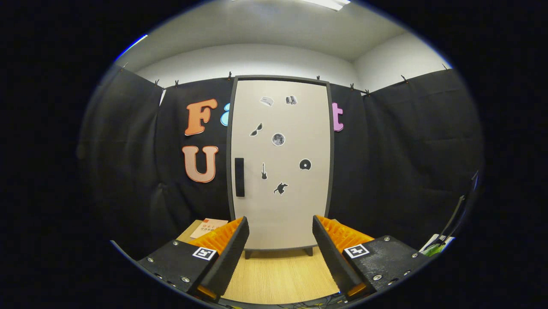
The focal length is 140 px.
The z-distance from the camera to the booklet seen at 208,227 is 668 millimeters.
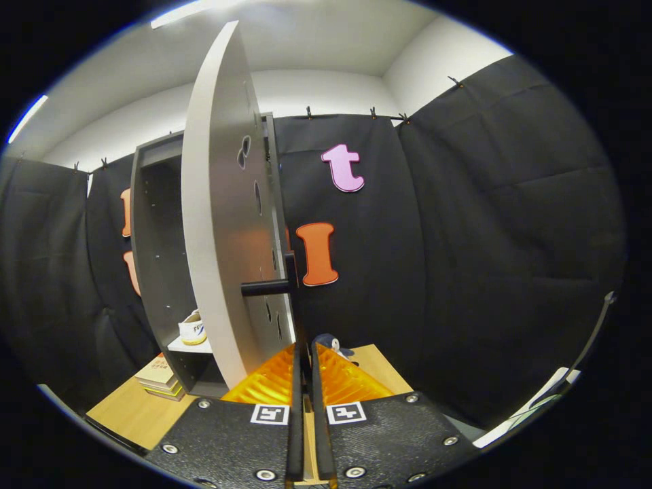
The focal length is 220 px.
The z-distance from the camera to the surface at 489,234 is 756 millimeters.
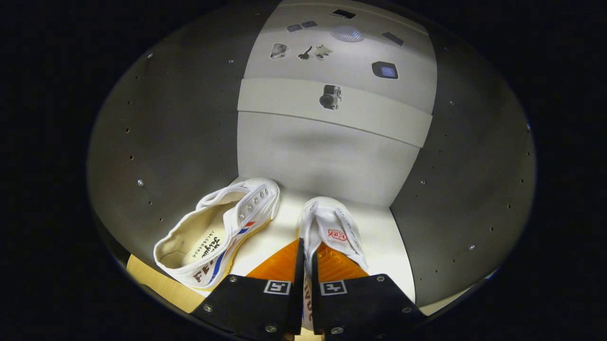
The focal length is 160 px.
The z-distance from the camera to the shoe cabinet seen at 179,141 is 144 millimeters.
